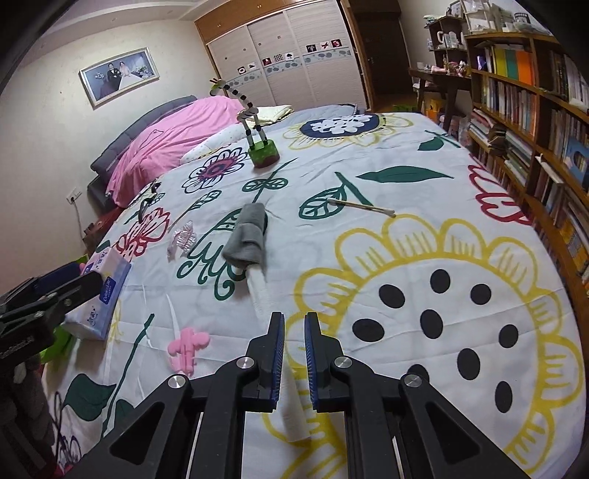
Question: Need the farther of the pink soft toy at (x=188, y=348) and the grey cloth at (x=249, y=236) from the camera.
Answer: the grey cloth

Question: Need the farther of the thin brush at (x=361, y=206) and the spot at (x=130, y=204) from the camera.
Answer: the spot at (x=130, y=204)

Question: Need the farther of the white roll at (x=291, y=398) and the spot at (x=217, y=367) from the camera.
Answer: the spot at (x=217, y=367)

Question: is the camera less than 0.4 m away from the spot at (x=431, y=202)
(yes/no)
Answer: yes

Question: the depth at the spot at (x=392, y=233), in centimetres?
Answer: ~17.9 cm

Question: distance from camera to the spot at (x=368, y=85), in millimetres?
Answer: ~2537 mm

